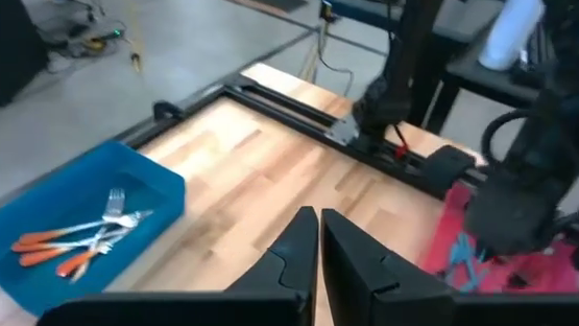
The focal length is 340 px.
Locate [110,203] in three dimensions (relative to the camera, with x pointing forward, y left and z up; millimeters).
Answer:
(567, 304, -68)

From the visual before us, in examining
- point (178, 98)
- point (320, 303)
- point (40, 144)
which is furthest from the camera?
point (178, 98)

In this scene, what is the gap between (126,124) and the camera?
210.0 cm

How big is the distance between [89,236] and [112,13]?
3487mm

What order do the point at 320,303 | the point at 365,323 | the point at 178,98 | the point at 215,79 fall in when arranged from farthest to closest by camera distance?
the point at 215,79, the point at 178,98, the point at 320,303, the point at 365,323

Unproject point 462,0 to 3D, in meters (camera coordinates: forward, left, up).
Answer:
(0.990, -0.511, 0.479)

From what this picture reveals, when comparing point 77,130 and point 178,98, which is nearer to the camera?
point 77,130

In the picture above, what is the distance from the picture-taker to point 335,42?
307.8 centimetres

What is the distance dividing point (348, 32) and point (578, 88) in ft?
10.63

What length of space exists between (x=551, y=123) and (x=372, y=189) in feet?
1.23

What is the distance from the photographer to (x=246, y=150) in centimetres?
68.8

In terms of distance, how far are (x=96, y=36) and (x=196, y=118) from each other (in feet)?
9.04

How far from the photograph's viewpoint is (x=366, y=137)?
669 millimetres

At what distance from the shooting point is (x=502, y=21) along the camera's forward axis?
79.9 cm

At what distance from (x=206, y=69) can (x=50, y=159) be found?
1.25 m

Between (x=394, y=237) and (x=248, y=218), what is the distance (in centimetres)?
24.5

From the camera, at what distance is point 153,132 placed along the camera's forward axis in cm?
69.6

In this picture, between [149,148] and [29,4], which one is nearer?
[149,148]

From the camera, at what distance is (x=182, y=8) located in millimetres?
3462

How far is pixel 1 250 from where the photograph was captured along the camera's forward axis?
1.614ft

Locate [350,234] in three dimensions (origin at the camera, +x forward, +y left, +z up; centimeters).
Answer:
(8.5, -1.5, -1.8)

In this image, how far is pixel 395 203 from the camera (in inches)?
24.06

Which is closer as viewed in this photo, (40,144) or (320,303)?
(320,303)
